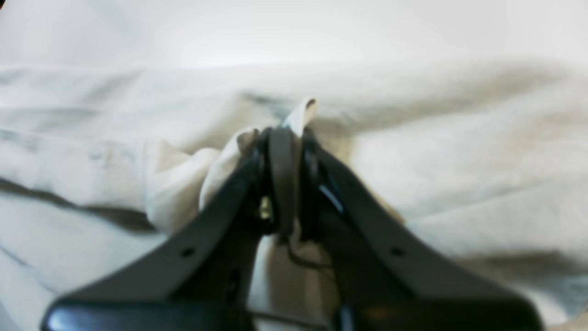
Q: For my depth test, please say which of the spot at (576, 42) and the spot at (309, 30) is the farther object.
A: the spot at (309, 30)
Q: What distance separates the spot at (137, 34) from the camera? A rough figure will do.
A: approx. 8 in
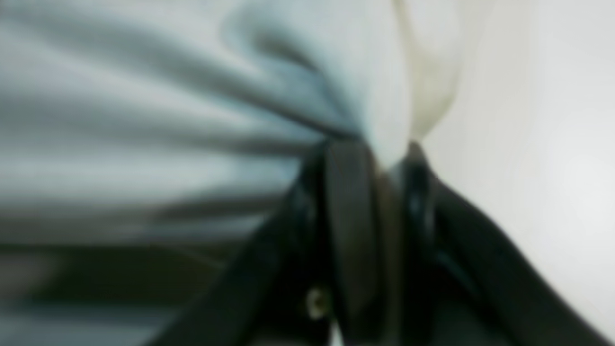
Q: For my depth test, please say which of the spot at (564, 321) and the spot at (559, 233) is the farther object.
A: the spot at (559, 233)
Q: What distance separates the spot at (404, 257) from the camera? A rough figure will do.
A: approx. 4 in
